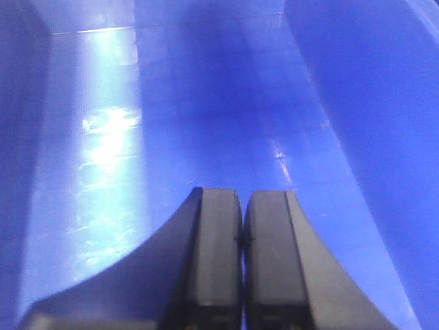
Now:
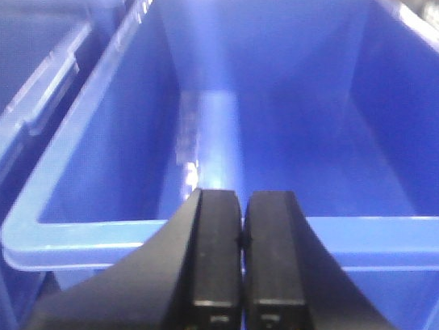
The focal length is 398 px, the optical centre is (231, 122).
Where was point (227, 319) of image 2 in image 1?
moved
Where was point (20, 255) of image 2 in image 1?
out of view
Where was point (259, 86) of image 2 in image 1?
[163, 17]
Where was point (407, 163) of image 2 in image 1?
[358, 138]
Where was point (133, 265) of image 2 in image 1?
on the gripper
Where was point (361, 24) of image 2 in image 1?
out of view
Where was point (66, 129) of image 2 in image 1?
out of view
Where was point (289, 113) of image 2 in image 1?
[206, 57]
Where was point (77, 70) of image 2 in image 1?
out of view
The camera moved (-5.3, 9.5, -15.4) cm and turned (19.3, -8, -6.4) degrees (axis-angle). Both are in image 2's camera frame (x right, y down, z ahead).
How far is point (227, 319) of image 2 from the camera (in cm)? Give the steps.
Same point in image 1: it moved, so can't triangulate
Estimated depth ≈ 7.8 cm
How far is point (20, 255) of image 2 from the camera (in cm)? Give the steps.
Same point in image 1: out of view, so can't triangulate
Estimated depth ≈ 19.5 cm
